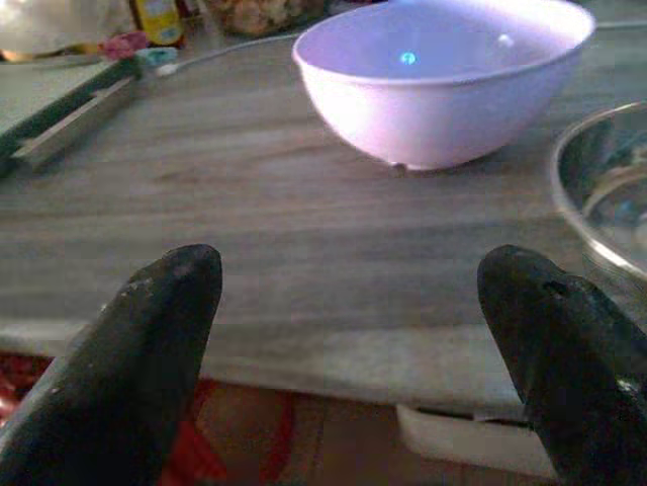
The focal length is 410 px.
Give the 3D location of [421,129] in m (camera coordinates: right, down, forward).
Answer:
(0.040, -0.050, 0.177)

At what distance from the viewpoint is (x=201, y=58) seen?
0.443m

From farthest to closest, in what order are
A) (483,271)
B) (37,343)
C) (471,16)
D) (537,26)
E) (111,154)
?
(111,154), (471,16), (537,26), (37,343), (483,271)

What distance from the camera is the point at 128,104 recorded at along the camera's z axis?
367 millimetres

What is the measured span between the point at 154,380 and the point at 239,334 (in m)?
0.099

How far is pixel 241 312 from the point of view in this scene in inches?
6.68

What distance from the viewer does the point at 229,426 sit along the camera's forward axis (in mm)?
802

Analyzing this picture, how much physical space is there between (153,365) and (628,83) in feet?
1.108

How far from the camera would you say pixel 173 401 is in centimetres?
7.2

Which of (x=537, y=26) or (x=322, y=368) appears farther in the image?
(x=537, y=26)

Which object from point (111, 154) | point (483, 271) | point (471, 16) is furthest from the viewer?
point (111, 154)

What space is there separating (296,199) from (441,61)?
132 millimetres

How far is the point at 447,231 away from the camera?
18.8 centimetres

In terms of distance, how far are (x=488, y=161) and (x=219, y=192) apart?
0.498ft

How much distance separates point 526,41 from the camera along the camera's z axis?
0.225 m

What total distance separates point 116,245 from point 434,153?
0.551ft

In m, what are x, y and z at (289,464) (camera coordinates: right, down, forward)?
(-0.080, 0.436, 0.809)

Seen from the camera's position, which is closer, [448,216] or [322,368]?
[322,368]

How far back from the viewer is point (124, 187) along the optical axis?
0.257m

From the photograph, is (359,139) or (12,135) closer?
(359,139)

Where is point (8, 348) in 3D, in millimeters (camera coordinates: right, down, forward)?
(-143, 46, 180)

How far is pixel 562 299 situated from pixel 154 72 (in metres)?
0.460

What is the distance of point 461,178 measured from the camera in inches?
8.41
